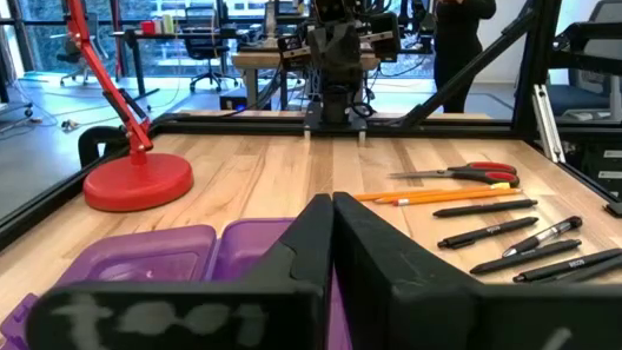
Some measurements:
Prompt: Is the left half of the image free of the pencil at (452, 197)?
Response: yes

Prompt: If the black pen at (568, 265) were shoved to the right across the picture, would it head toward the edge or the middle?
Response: the edge

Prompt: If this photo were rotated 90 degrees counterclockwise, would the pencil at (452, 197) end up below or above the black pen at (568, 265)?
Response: below

